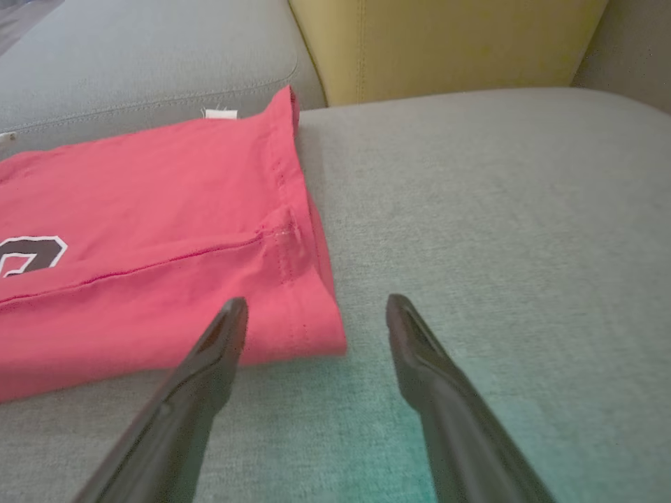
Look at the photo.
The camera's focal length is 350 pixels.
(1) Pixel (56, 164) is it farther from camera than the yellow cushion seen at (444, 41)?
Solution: No
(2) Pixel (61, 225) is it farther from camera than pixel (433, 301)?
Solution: Yes
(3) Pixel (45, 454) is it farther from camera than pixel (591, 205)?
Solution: No
